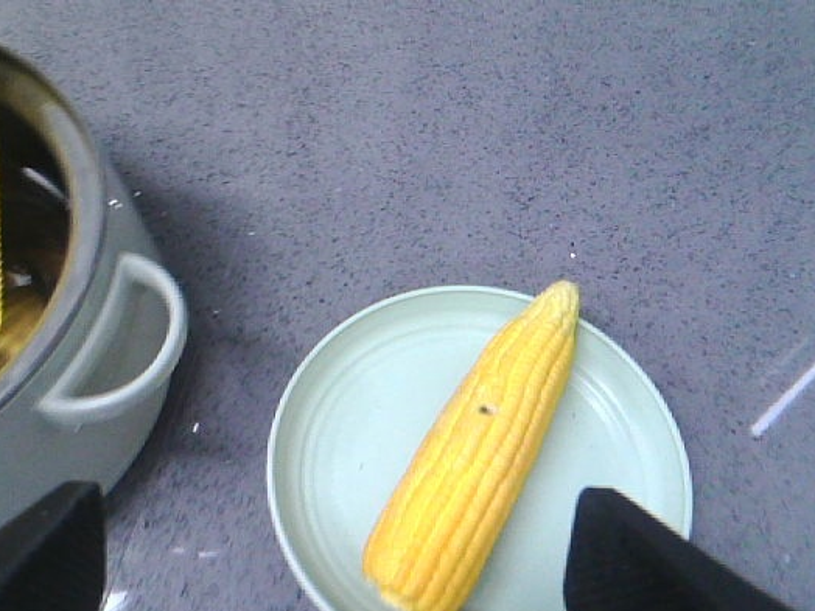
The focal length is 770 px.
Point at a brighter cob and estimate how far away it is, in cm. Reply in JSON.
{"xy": [428, 548], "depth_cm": 32.3}
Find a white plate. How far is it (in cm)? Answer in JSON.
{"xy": [363, 400], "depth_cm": 39.9}
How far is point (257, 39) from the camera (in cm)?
54.2
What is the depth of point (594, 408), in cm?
39.1
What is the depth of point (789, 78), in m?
0.513
